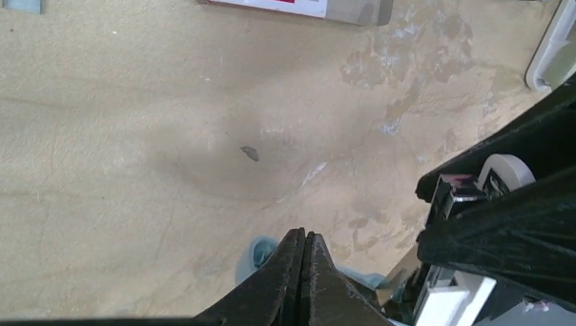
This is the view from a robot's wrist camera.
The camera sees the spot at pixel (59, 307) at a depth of 0.228 metres.
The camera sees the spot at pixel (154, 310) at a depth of 0.255 metres.
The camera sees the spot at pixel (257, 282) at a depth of 0.096 metres.
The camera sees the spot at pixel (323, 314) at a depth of 0.076 metres.
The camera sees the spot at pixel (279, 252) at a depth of 0.119 metres.
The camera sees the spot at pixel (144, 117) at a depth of 0.218 metres.
